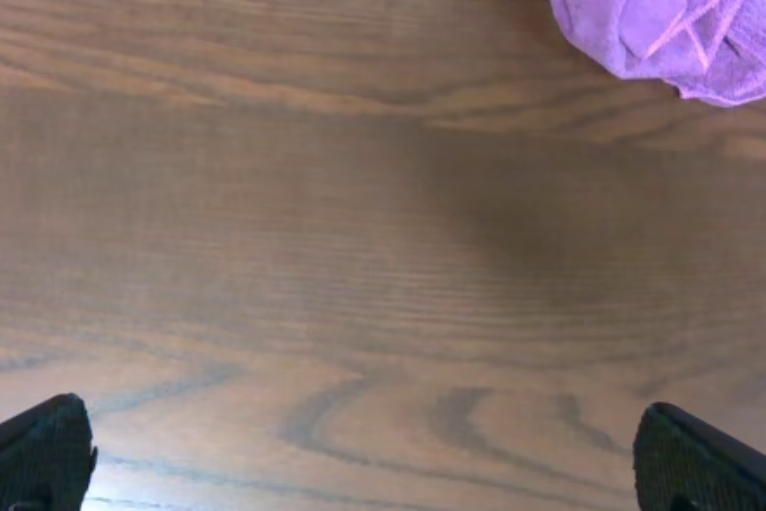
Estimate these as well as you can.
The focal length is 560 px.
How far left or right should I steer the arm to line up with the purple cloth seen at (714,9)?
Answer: right by 255 mm
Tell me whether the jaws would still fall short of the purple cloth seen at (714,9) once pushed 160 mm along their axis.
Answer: yes
